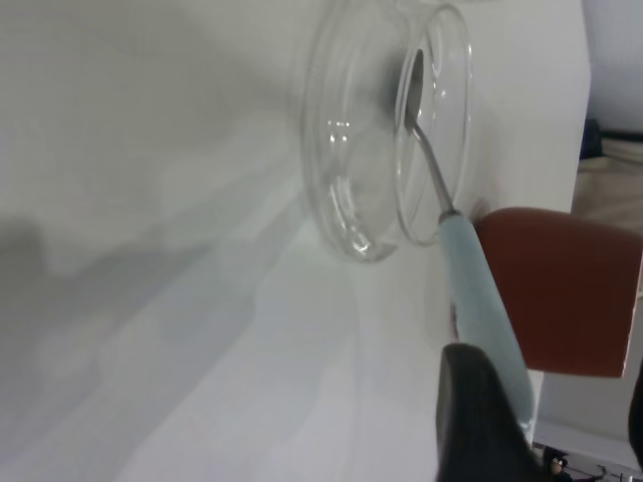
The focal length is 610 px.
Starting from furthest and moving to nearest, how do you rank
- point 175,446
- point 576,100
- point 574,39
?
point 576,100, point 574,39, point 175,446

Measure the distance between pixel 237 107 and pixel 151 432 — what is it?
2.92 inches

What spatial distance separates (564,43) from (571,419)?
48.26 inches

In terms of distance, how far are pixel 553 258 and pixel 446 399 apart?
22.9 centimetres

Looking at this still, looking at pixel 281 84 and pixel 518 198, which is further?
pixel 518 198

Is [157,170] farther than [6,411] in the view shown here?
Yes

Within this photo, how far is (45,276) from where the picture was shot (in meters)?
0.103

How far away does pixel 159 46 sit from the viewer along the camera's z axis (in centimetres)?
11.7

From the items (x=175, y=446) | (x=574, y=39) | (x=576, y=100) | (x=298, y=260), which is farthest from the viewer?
(x=576, y=100)

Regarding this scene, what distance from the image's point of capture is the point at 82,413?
0.115 metres

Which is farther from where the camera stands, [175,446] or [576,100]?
[576,100]

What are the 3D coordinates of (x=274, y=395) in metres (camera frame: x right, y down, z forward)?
(-0.016, 0.043, 0.179)

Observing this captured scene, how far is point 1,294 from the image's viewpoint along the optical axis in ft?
0.315

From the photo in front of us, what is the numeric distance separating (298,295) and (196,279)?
0.049 m

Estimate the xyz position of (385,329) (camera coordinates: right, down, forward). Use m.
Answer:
(0.023, 0.034, 0.254)

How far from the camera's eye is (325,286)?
196 millimetres

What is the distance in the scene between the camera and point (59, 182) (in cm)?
10.2

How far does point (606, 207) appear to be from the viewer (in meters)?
1.055

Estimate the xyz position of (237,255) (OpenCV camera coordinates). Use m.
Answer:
(-0.022, 0.002, 0.151)

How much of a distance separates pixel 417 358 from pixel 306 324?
0.123 meters

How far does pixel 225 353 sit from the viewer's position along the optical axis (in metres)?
0.153

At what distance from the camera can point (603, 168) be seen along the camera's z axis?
1086mm

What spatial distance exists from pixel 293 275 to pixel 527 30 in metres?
0.318
